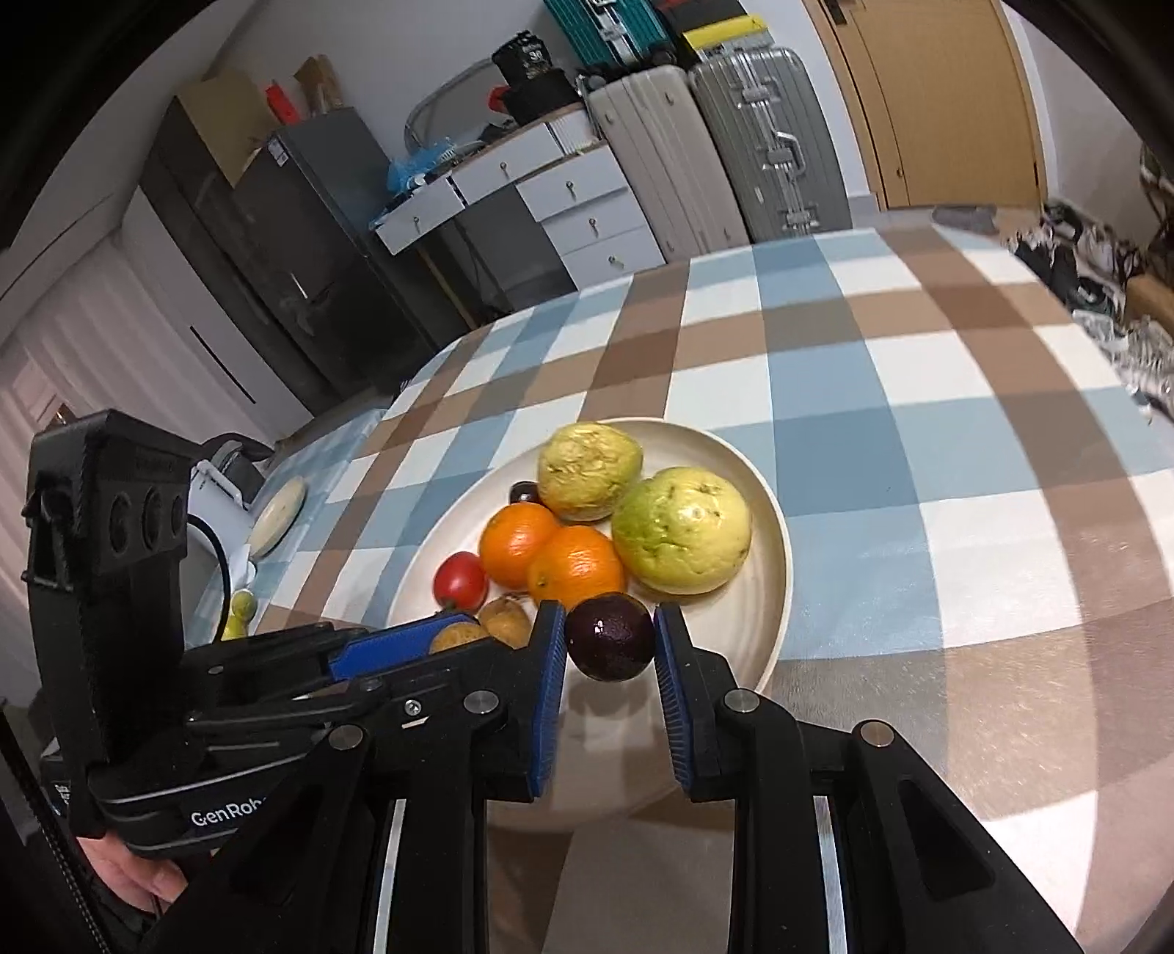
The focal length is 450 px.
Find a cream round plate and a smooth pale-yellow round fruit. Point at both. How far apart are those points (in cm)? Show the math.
Cream round plate: pixel (613, 766), depth ≈ 14.3 cm
Smooth pale-yellow round fruit: pixel (682, 528), depth ≈ 14.6 cm
Difference in the image plane ≈ 8.9 cm
Depth difference = 14.6 - 14.3 = 0.3 cm
Distance = sqrt(difference in the image plane^2 + depth difference^2) = sqrt(8.9^2 + 0.3^2) = 8.9 cm
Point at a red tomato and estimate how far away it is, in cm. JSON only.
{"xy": [458, 584], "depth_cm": 20.6}
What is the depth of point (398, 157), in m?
1.576
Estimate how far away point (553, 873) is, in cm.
12.3
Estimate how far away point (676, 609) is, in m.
0.114
